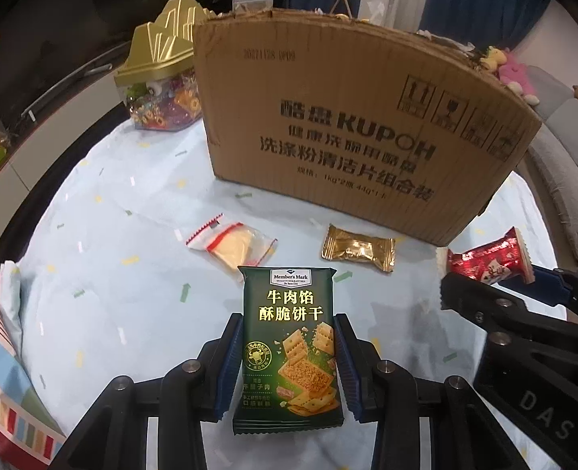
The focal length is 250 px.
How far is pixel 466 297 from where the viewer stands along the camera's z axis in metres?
0.087

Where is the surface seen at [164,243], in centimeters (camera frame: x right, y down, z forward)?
(-10.6, 0.6, 19.2)

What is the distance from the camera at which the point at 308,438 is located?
11.6 cm

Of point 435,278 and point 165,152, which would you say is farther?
point 165,152

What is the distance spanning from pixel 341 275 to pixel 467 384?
0.130m

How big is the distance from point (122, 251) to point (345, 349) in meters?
0.199

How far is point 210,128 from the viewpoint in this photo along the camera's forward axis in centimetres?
18.2

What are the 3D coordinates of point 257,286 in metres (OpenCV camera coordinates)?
(-0.016, 0.025, 0.119)

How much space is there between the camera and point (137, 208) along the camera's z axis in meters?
0.213

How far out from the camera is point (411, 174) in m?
0.155

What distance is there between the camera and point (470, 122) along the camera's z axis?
0.106m

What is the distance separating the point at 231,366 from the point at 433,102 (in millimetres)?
166

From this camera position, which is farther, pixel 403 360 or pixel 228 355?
pixel 403 360

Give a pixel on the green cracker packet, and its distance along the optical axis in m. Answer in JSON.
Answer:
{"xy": [290, 348], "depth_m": 0.105}

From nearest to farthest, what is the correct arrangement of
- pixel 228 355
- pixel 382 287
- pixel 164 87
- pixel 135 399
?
pixel 135 399
pixel 228 355
pixel 382 287
pixel 164 87

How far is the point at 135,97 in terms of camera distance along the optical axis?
0.829 feet

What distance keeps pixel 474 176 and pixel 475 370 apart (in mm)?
152

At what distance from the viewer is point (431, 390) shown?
0.207ft
